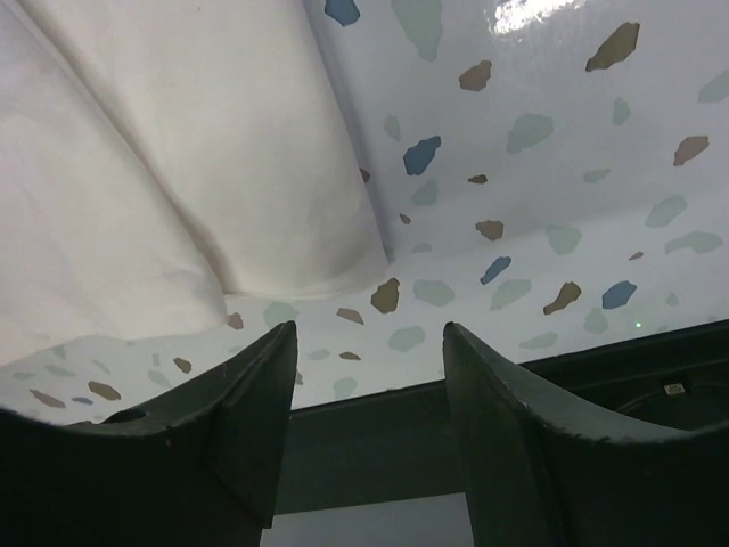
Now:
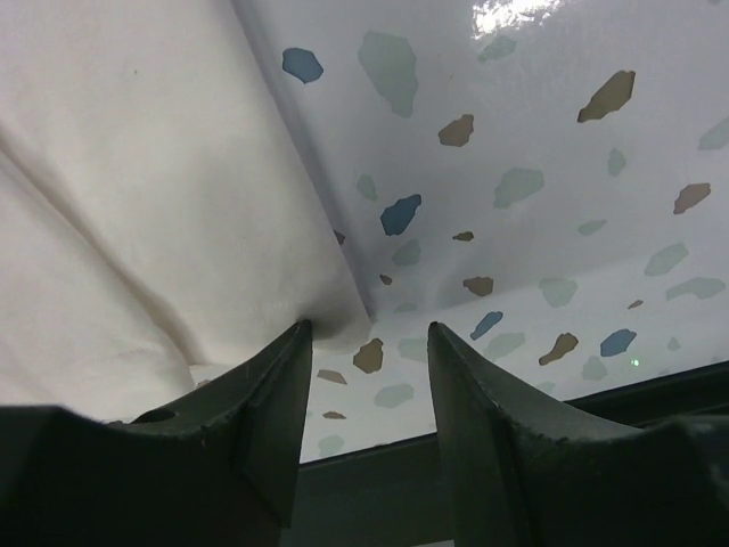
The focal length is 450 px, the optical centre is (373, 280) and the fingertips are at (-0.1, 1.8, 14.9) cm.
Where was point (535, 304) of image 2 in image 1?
[542, 251]
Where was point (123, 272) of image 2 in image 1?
[171, 196]
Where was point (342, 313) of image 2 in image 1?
[363, 250]
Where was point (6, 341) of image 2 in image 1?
[68, 257]
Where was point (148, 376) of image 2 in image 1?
[188, 297]
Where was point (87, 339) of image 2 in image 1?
[137, 258]
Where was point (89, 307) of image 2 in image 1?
[141, 228]
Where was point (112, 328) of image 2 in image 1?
[159, 249]
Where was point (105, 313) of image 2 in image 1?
[154, 235]
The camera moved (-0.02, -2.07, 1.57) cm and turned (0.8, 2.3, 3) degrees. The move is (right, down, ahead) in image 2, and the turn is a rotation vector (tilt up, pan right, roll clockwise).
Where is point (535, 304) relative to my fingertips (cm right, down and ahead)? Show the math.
Same point in image 1: (542, 251)
Lens distortion: small
Without the rotation = (542, 251) rotated by (-0.8, -2.3, -3) degrees = (520, 249)
Disparity in y = 249 - 304 = -55 px
Pixels from centre = 249 - 280 = -31 px
Depth = (focal length · move down - pixels from centre · move ahead) / disparity = (450 · (-2.07) - (-31) · 1.57) / (-55) = (-931.5 - (-48.67)) / (-55) = -882.83 / (-55) = 16.1 cm
Right of the camera = (x - centre x) · depth / focal length = (535 - 373) · 16.1 / 450 = 5.8 cm
Down from the camera = (y - centre y) · depth / focal length = (304 - 280) · 16.1 / 450 = 0.9 cm
From the fingertips = (right, down, depth) - fingertips = (5.8, 0.9, 16.1) - (-0.1, 1.8, 14.9) = (5.9, -0.9, 1.2) cm
If I closed now, would that point be between the fingertips? no
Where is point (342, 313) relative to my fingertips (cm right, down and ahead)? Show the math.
Same point in image 1: (363, 250)
Lens distortion: small
Without the rotation = (363, 250) rotated by (-0.8, -2.3, -3) degrees = (344, 257)
Disparity in y = 257 - 313 = -56 px
Pixels from centre = 257 - 280 = -23 px
Depth = (focal length · move down - pixels from centre · move ahead) / disparity = (450 · (-2.07) - (-23) · 1.57) / (-56) = (-931.5 - (-36.11)) / (-56) = -895.39 / (-56) = 16.0 cm
Right of the camera = (x - centre x) · depth / focal length = (342 - 373) · 16.0 / 450 = -1.1 cm
Down from the camera = (y - centre y) · depth / focal length = (313 - 280) · 16.0 / 450 = 1.2 cm
From the fingertips = (right, down, depth) - fingertips = (-1.1, 1.2, 16.0) - (-0.1, 1.8, 14.9) = (-1.0, -0.6, 1.1) cm
If I closed now, would that point be between the fingertips? maybe
